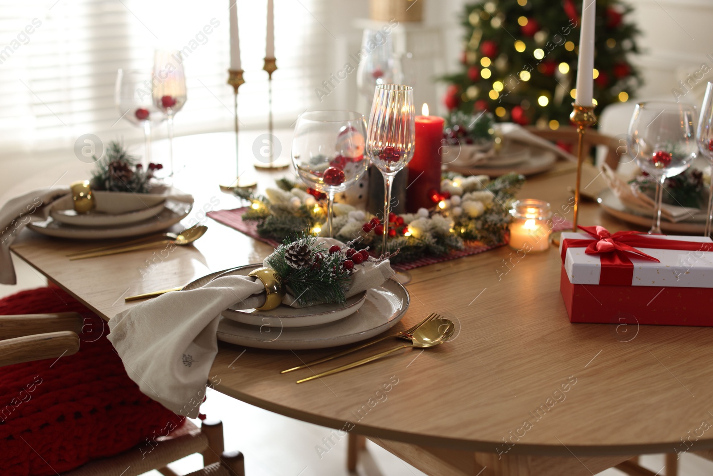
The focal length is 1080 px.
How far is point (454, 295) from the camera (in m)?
1.520
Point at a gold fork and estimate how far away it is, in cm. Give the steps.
Pixel: (367, 344)
Edge pixels: (280, 372), (443, 317)
Apparent size = sqrt((443 - 280)**2 + (372 - 317)**2) = 172 px
Actual size ~ 21.9 cm
Depth = focal length * actual size / apparent size = 1080 * 21.9 / 172 = 137.5 cm
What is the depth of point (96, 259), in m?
1.629
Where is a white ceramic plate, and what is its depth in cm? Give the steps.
Pixel: (321, 335)
Edge pixels: (218, 333), (404, 312)
Apparent size = sqrt((404 - 218)**2 + (333 - 312)**2) = 187 px
Actual size ~ 23.5 cm
Depth = focal length * actual size / apparent size = 1080 * 23.5 / 187 = 135.7 cm
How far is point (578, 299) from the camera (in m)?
1.424
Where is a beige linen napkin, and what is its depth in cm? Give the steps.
Pixel: (191, 337)
Edge pixels: (124, 365), (388, 262)
Apparent size = sqrt((388 - 124)**2 + (365 - 262)**2) = 283 px
Actual size ~ 34.2 cm
Depth = focal length * actual size / apparent size = 1080 * 34.2 / 283 = 130.5 cm
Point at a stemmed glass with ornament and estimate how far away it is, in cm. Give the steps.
Pixel: (391, 138)
Edge pixels: (383, 253), (394, 84)
Apparent size = sqrt((394 - 383)**2 + (253 - 84)**2) = 169 px
Actual size ~ 23.5 cm
Depth = focal length * actual size / apparent size = 1080 * 23.5 / 169 = 150.2 cm
